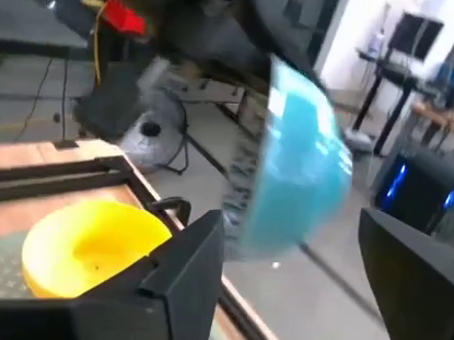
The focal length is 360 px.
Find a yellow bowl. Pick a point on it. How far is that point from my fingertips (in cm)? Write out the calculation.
Where the fingertips would meet: pixel (296, 222), depth ≈ 10.9 cm
Yellow bowl: pixel (86, 242), depth ≈ 33.4 cm
Ahead = object depth − fingertip depth = 33.4 − 10.9 = 22.5 cm
Right of the fingertips ≈ -17.7 cm
Down from the fingertips ≈ 5.7 cm
Total distance = √(ahead² + right² + down²) = √(22.5² + (-17.7)² + 5.7²) = 29.2 cm
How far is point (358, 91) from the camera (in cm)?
497.7
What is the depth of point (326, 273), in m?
2.125
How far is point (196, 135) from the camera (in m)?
3.129
